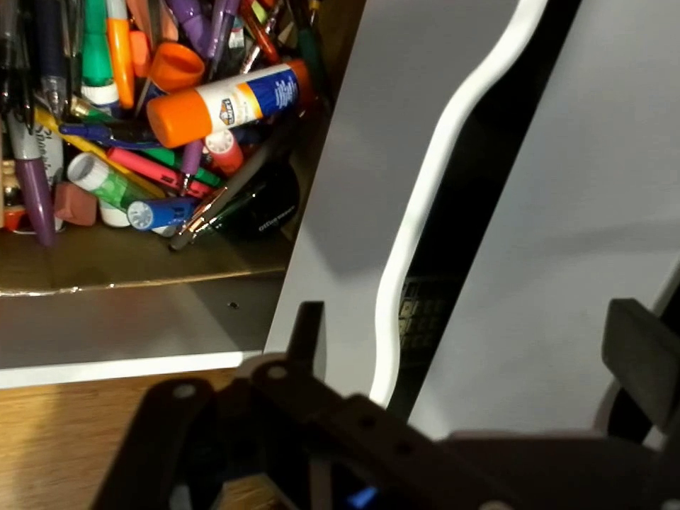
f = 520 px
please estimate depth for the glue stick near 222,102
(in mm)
about 298 millimetres

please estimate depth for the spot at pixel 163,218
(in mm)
about 323 millimetres

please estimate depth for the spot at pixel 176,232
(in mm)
about 349 millimetres

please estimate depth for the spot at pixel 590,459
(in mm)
about 88 millimetres

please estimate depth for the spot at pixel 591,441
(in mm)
about 92 millimetres

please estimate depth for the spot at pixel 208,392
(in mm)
about 109 millimetres

